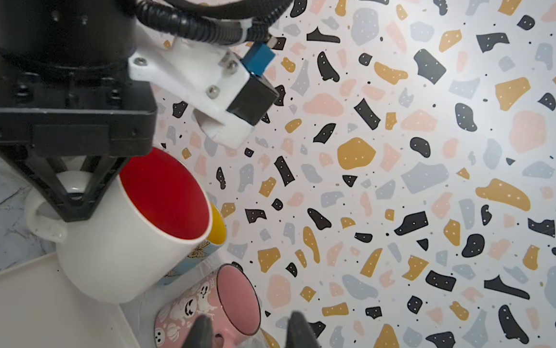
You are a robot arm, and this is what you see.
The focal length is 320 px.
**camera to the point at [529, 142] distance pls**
about 558 millimetres

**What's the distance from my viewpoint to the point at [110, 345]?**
about 368 millimetres

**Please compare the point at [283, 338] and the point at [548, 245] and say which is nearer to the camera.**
the point at [548, 245]

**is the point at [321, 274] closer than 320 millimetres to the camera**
no

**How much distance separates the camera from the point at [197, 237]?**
about 246 millimetres

